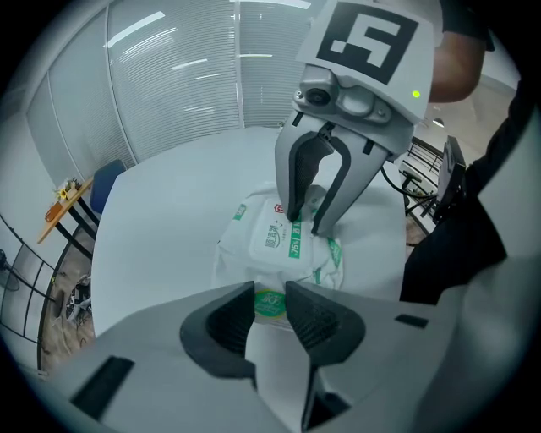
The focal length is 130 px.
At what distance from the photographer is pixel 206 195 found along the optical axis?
10.26 inches

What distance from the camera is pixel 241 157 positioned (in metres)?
0.408

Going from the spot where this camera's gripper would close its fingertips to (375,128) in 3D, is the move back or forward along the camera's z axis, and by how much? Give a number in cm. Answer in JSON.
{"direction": "back", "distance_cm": 3.6}

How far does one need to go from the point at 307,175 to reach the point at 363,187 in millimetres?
74

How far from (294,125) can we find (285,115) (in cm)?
111.6

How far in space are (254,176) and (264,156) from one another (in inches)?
5.57

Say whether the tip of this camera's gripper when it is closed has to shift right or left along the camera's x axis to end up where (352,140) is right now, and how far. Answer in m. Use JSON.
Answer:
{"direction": "right", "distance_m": 0.059}

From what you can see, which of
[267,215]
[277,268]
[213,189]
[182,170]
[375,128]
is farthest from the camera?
[182,170]

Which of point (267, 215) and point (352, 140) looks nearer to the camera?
point (352, 140)

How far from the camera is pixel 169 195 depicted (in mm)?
269

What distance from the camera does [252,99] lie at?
0.791 meters

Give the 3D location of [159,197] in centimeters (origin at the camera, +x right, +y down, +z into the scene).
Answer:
(-29.0, -5.3, 26.8)

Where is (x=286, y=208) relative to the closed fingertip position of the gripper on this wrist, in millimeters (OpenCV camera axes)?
(12, -65, 44)

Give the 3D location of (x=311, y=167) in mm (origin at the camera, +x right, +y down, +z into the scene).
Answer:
(52, -65, 154)

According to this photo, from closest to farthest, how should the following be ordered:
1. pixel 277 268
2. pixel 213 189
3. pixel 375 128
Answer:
pixel 375 128 → pixel 277 268 → pixel 213 189

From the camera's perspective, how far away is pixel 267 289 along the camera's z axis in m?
0.115

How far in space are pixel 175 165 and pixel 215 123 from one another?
2.437 ft

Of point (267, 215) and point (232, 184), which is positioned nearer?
point (267, 215)

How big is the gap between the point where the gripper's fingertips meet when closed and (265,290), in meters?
0.022

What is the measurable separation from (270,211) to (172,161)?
0.545m

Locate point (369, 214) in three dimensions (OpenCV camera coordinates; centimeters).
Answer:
(19.9, -0.7, 21.9)

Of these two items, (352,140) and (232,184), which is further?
(232,184)

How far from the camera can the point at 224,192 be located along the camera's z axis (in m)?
0.268

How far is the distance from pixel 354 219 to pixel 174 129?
138.2 centimetres

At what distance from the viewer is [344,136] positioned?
0.290 ft

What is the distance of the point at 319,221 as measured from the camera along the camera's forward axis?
126 millimetres

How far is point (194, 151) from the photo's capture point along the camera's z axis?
1.643 ft
